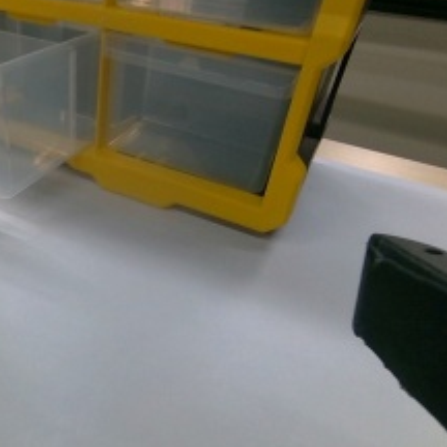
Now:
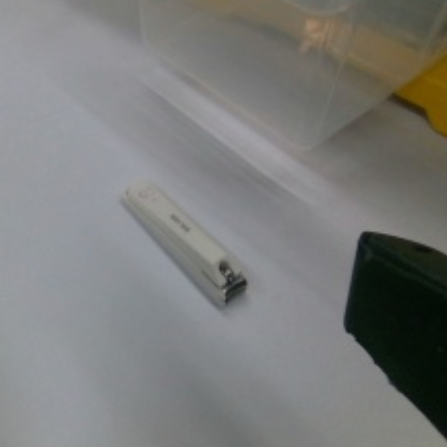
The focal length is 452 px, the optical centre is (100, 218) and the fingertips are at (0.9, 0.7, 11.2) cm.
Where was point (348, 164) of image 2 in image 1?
[47, 213]
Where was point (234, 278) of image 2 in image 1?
out of view
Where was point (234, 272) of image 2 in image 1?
out of view
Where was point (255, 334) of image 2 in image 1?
out of view
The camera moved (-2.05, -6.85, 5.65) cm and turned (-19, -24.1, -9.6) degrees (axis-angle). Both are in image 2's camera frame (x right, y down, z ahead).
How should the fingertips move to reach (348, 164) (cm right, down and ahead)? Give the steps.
In image 1: (47, 213)
Lens distortion: small
Corrected for the turn = (47, 213) rotated by (19, 24.1, 9.6) degrees = (261, 59)
Disparity in y = 59 - 164 = -105 px
Pixels from centre = 59 - 218 = -159 px
Depth = (focal length * move down - pixels from centre * move ahead) / disparity = (452 * (-6.85) - (-159) * 5.65) / (-105) = (-3096.2 - (-898.35)) / (-105) = -2197.85 / (-105) = 20.9 cm
Right of the camera = (x - centre x) * depth / focal length = (348 - 100) * 20.9 / 452 = 11.5 cm
Down from the camera = (y - centre y) * depth / focal length = (164 - 218) * 20.9 / 452 = -2.5 cm
From the fingertips = (right, down, depth) - fingertips = (11.5, -2.5, 20.9) - (0.9, 0.7, 11.2) = (10.6, -3.2, 9.7) cm
Would closing now pinch that exact spot? no
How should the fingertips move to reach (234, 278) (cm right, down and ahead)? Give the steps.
In image 1: out of view, so can't triangulate
Estimated depth: about 17.0 cm
Right of the camera = (x - centre x) * depth / focal length = (234 - 100) * 17.0 / 452 = 5.0 cm
Down from the camera = (y - centre y) * depth / focal length = (278 - 218) * 17.0 / 452 = 2.3 cm
From the fingertips = (right, down, depth) - fingertips = (5.0, 2.3, 17.0) - (0.9, 0.7, 11.2) = (4.1, 1.6, 5.8) cm
Would closing now pinch that exact spot? no
